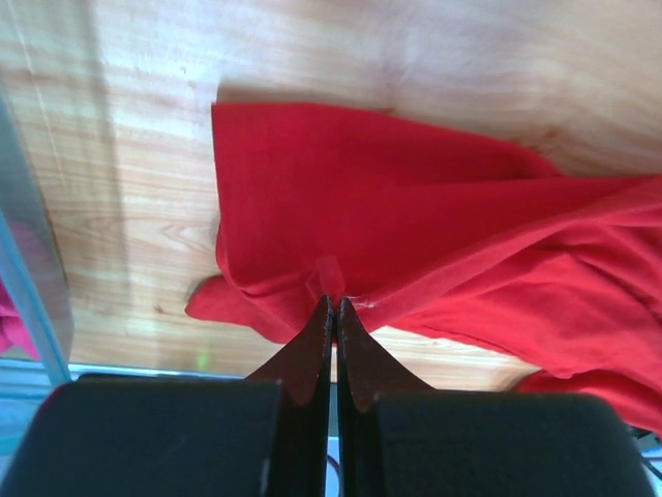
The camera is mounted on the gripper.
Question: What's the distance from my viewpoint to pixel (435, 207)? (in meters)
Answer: I'd estimate 0.217 meters.

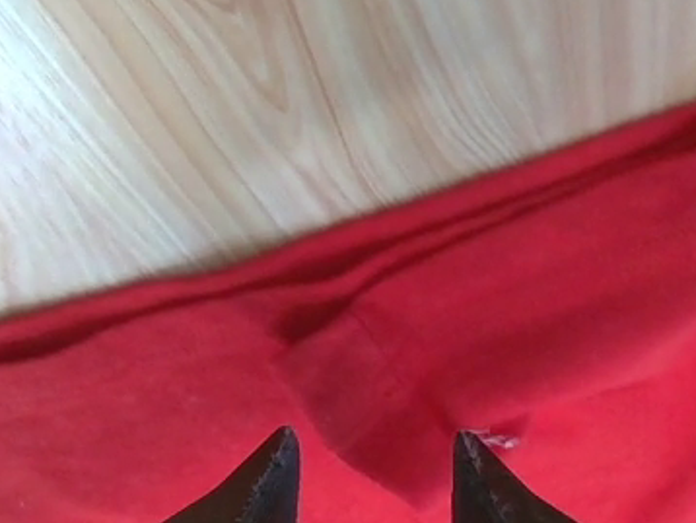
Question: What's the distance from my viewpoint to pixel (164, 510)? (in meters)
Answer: I'd estimate 0.204 meters.

